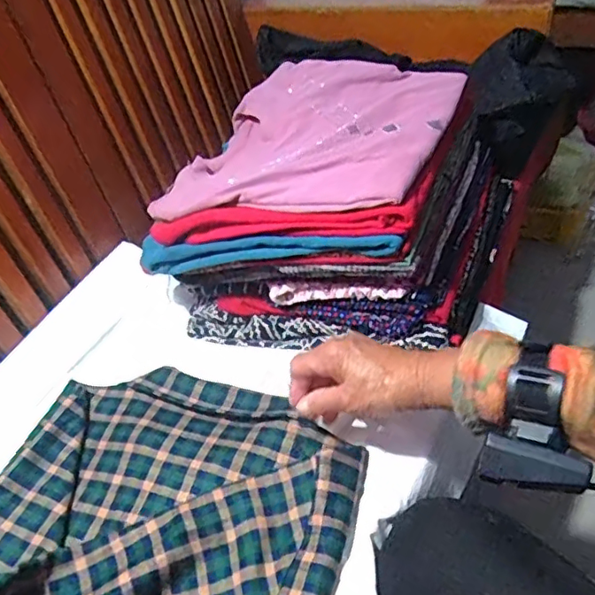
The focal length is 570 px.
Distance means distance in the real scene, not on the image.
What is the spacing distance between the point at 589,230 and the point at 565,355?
0.945 meters

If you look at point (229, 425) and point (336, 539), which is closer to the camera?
point (336, 539)

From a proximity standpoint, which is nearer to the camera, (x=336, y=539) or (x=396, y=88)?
(x=336, y=539)

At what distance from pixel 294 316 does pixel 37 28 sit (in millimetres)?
447

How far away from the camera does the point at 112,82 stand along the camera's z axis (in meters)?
0.782

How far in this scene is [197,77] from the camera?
93.6cm

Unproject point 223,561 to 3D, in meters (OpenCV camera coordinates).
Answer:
(-0.058, 0.209, 0.454)

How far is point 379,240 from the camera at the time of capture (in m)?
0.511

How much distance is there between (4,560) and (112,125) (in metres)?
0.550

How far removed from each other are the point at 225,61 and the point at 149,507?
0.777m

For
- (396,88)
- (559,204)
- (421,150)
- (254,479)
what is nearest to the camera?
(254,479)

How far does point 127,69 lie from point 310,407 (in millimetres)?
580

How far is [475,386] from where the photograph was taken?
40.6cm

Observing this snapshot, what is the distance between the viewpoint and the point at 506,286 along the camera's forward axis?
111.1 centimetres

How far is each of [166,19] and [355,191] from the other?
1.786ft

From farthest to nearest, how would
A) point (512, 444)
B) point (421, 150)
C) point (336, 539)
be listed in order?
point (421, 150), point (336, 539), point (512, 444)

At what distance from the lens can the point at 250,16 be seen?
1.056m

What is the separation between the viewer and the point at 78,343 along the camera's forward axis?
0.696 m

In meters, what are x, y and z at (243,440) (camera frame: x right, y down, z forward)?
(-0.050, 0.133, 0.535)

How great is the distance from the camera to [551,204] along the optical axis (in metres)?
1.184

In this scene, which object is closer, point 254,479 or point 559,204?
point 254,479

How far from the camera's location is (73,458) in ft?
1.774

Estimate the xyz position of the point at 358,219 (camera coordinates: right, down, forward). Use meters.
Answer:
(0.054, -0.070, 0.513)
